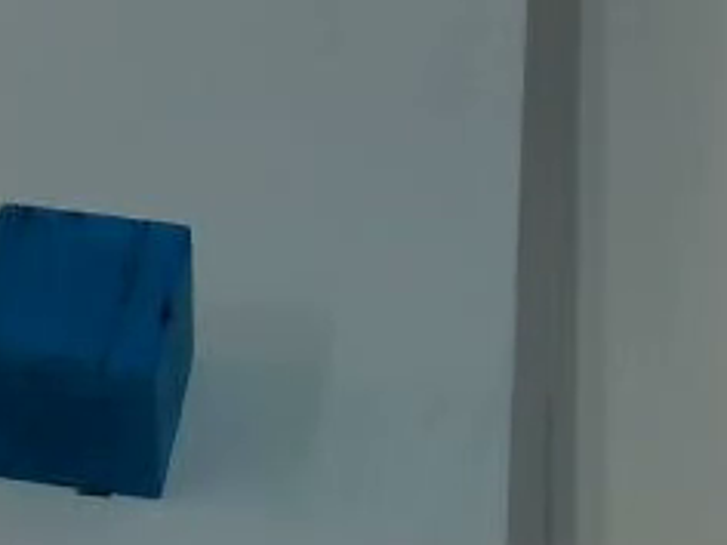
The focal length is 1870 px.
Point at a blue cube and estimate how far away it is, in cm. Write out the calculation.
Pixel: (75, 340)
Opposite edges: (49, 482), (97, 216)
Size in the image = √((97 − 49)² + (482 − 216)²) = 270 px
True size ≈ 6.7 cm
Distance = focal length × true size / size in the image = 1870 × 6.7 / 270 = 46.4 cm
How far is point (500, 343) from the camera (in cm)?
49.9
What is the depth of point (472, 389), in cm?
48.9
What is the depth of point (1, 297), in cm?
44.2
